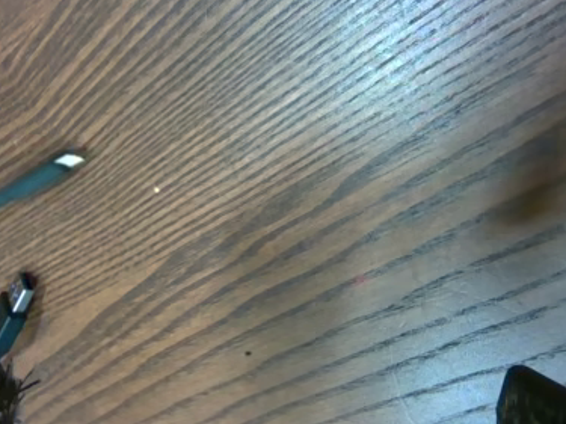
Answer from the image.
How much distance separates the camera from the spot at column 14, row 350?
8.5 inches
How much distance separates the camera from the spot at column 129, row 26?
5.9 inches
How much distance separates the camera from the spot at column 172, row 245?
6.6 inches
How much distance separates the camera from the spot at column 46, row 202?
7.2 inches
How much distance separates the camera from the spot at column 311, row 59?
5.3 inches
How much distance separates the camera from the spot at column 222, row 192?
6.1 inches
